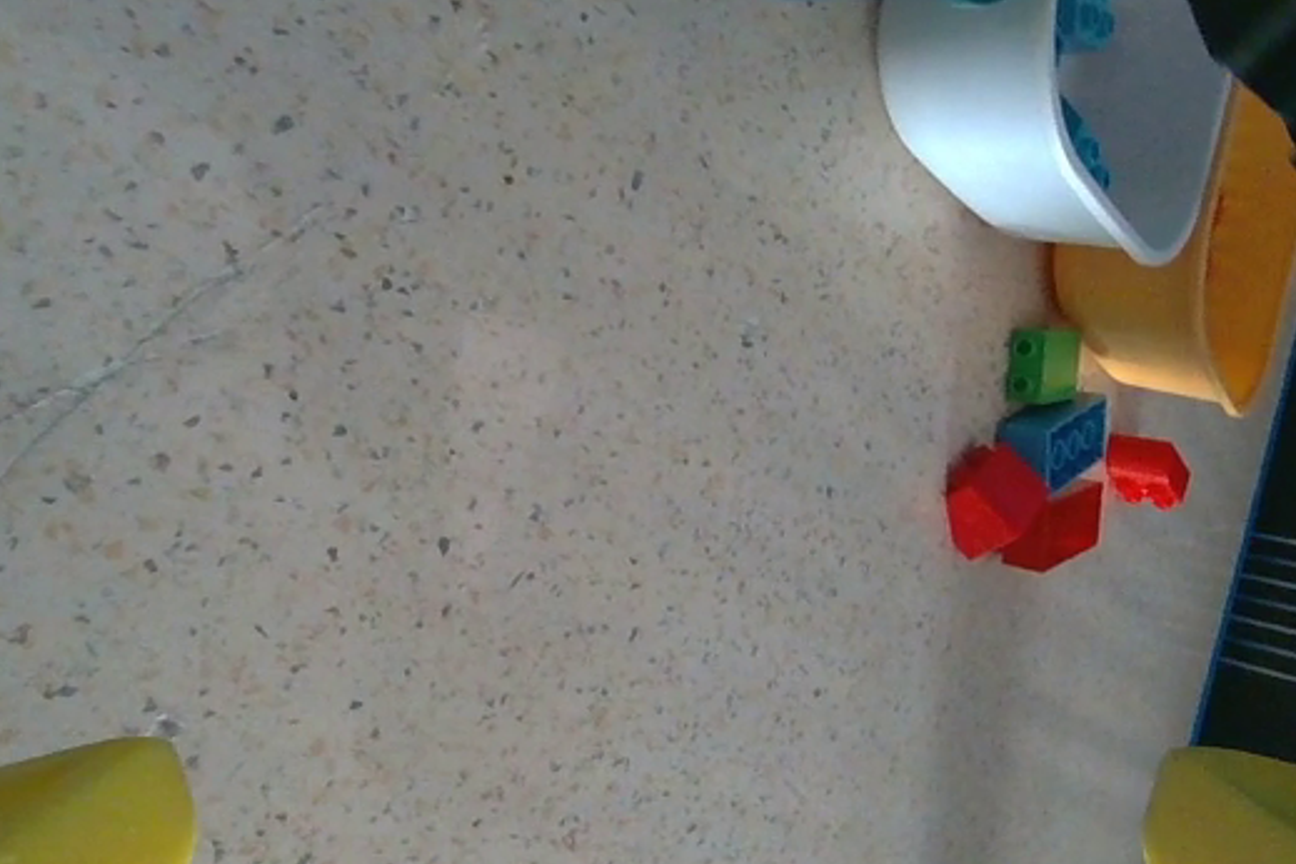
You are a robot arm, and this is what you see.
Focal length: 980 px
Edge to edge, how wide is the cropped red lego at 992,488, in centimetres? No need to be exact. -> 4 cm, roughly.
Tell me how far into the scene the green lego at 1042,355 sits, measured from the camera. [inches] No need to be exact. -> The green lego at 1042,355 sits about 16 in away.
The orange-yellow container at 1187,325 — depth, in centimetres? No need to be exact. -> 39 cm from the camera.
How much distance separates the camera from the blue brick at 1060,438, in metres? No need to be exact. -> Roughly 0.42 m from the viewpoint.
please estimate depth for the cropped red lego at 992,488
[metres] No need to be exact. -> It's 0.39 m away.
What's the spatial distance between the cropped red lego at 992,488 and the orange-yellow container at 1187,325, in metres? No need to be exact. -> It's about 0.10 m.
